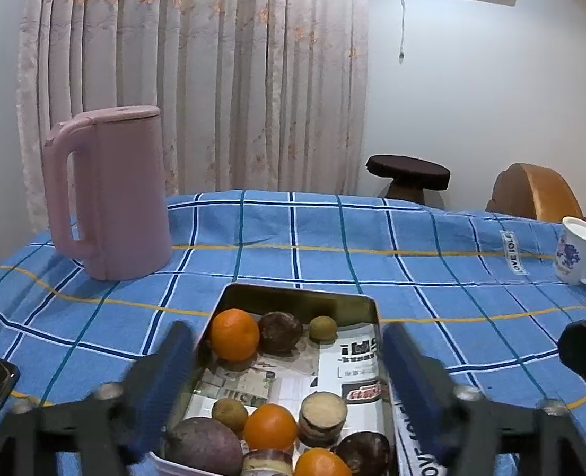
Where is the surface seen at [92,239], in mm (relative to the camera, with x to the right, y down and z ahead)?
(-251, 2, 352)

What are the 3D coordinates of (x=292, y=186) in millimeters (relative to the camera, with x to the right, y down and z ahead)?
(-3, -308, 1935)

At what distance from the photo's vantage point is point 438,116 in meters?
2.35

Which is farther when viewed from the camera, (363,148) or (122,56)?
(363,148)

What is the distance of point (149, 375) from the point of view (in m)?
0.08

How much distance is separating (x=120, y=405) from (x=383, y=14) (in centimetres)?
298.1

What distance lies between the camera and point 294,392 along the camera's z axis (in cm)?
25.0

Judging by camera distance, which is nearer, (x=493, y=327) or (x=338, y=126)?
(x=493, y=327)

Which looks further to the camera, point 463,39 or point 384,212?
point 463,39

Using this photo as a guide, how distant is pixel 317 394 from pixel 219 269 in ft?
0.83

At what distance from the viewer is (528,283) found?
16.63 inches

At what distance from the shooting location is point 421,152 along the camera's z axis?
2.53 metres

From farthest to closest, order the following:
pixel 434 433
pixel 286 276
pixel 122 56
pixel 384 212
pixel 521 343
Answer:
pixel 122 56 → pixel 384 212 → pixel 286 276 → pixel 521 343 → pixel 434 433

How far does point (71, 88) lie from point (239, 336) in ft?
2.93

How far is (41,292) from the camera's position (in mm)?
310

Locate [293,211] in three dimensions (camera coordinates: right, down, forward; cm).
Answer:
(0.1, -4.1, 50.8)

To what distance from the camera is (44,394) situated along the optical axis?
196 millimetres

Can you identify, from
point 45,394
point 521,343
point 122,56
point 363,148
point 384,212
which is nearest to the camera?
point 45,394

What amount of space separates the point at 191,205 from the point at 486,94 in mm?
2552

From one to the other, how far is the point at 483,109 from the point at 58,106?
2.70 meters

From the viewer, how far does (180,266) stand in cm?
42.5

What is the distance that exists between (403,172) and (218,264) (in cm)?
190.9

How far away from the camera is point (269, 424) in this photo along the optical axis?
0.19m
